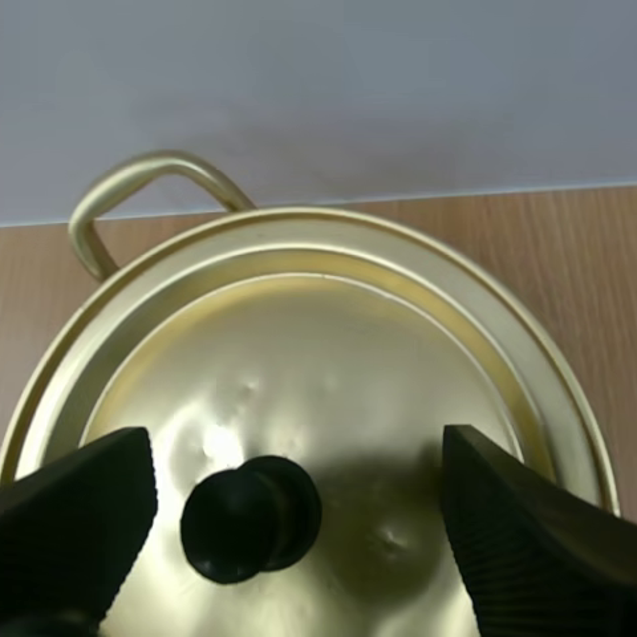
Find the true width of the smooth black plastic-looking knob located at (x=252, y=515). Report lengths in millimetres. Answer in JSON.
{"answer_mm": 34}
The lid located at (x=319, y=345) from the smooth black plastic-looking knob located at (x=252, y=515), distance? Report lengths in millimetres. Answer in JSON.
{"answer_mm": 50}
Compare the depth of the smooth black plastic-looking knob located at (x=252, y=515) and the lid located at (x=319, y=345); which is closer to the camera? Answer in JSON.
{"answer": "smooth black plastic-looking knob"}
